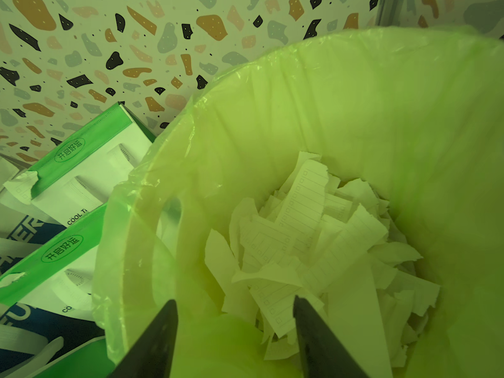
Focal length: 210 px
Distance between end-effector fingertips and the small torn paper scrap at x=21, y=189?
36.0 centimeters.
